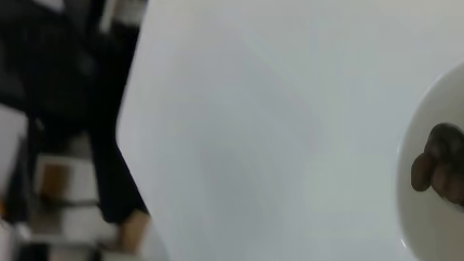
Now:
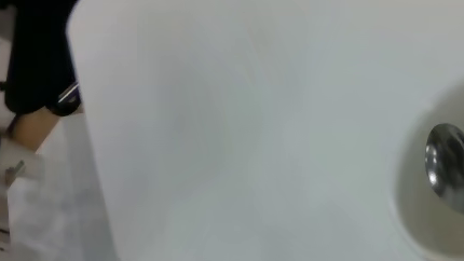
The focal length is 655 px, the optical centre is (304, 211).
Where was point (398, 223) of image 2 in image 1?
[412, 256]
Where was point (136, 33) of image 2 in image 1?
[173, 126]
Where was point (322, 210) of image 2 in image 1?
[371, 247]
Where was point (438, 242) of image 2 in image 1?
out of view
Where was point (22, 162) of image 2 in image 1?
out of view
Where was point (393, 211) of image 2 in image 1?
[404, 245]
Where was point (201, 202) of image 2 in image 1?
out of view
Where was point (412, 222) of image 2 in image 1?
[425, 251]
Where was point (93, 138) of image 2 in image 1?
[163, 234]
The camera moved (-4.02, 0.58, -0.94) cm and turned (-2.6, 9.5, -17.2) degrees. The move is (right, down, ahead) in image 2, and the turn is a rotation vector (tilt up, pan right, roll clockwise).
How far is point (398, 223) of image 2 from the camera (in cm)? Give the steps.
Same point in image 1: (412, 256)
Lens distortion: small
With the camera's turn undone = (412, 256) rotated by (2.6, -9.5, 17.2) degrees = (290, 240)
Disparity in x = 290 − 398 = -108 px
Pixels from centre = 290 − 304 = -14 px
Depth = (focal length × move right − pixels from centre × move ahead) ÷ disparity = (655 × (-4.02) − (-14) × (-0.94)) ÷ (-108) = (-2633.1 − 13.16) ÷ (-108) = -2646.26 ÷ (-108) = 24.5 cm
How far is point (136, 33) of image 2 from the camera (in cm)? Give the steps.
Same point in image 1: (173, 126)
Lens distortion: small
With the camera's turn undone = (173, 126) rotated by (2.6, -9.5, 17.2) degrees = (93, 38)
Disparity in x = 93 − 136 = -43 px
Pixels from centre = 93 − 304 = -211 px
Depth = (focal length × move right − pixels from centre × move ahead) ÷ disparity = (655 × (-4.02) − (-211) × (-0.94)) ÷ (-43) = (-2633.1 − 198.34) ÷ (-43) = -2831.44 ÷ (-43) = 65.8 cm
